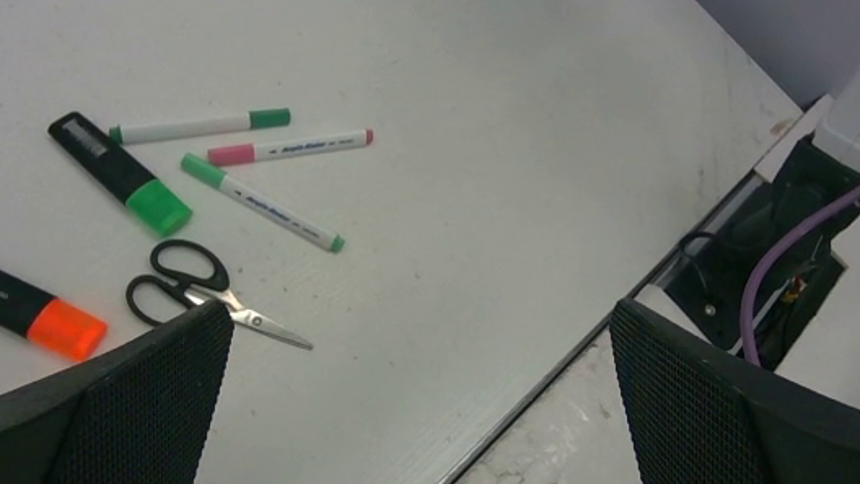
> Looking down the gripper's axis, how far ahead of the tips is the black-handled scissors at pixel (189, 289)? I need it in meters. Digits only.
0.161
> How much further along its pointing direction must the tool tip go to reach the level of the pink cap at pixel (240, 154)? I need it in meters. Digits only.
0.258
> How far left or right should I steer the arm to line up with the black-handled scissors at pixel (189, 289)? I need it in meters. Digits only. Count left as positive.
0.153
> Looking at the image, how far left or right of the fingertips is the orange highlighter at pixel (23, 308)? I need it in meters. Digits only. Positive means left.
0.226
